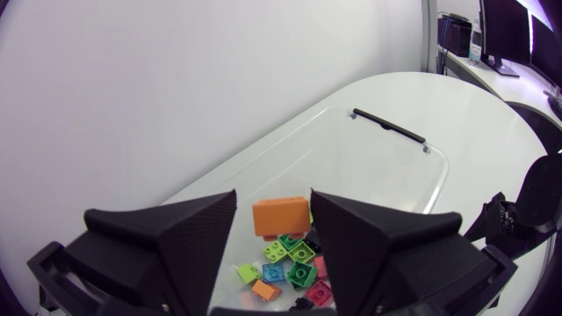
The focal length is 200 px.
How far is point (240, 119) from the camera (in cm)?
51.1
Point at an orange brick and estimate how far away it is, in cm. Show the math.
Pixel: (281, 218)
Edge pixels: (252, 221), (310, 216)
Size in pixels = √((310 - 252)² + (221 - 216)²) = 58 px
Physical size ≈ 3.0 cm
Depth = focal length · physical size / size in pixels = 200 · 3.0 / 58 = 10.3 cm
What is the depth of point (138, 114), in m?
0.352
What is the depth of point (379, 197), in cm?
27.6
